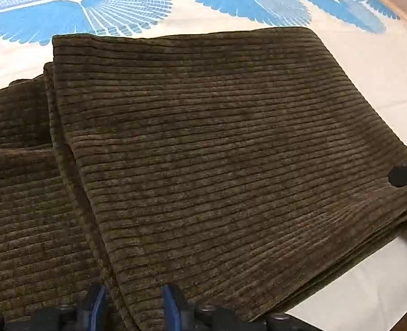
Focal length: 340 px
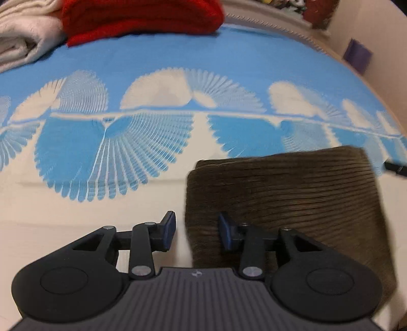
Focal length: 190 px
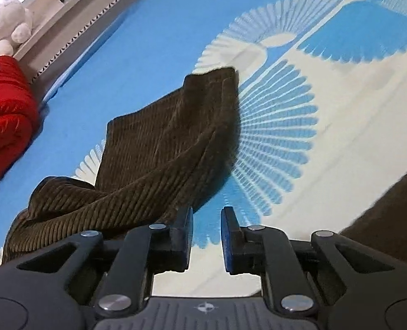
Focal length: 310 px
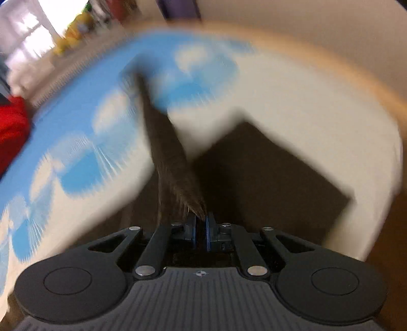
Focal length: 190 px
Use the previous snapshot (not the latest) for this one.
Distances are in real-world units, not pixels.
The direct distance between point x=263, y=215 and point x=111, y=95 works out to 452 mm.
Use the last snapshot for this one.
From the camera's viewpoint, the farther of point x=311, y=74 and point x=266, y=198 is point x=311, y=74.
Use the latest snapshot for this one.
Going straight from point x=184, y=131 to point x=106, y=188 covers 183 mm.
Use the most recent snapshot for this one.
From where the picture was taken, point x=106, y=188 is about 328 mm away.
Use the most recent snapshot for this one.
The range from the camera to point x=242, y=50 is 460 mm.
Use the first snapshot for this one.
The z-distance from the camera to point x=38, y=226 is 189 mm.
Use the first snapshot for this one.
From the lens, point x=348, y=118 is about 315 mm away.
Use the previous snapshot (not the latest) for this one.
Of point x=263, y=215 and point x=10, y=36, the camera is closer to point x=263, y=215.
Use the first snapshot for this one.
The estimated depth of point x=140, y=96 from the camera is 236 mm.
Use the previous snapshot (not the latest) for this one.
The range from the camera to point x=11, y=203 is 632 mm.
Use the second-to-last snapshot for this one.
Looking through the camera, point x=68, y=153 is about 585 mm away.
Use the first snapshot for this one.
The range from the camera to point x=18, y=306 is 155 mm.
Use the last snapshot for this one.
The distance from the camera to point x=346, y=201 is 206 mm.
